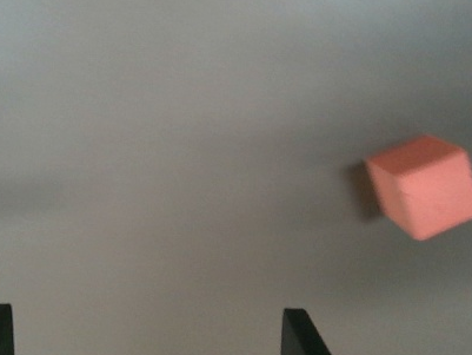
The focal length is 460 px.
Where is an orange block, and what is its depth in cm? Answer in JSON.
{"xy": [423, 178], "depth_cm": 36.5}
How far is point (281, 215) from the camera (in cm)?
43.1
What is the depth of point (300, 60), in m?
0.391
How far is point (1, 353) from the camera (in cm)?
14.2
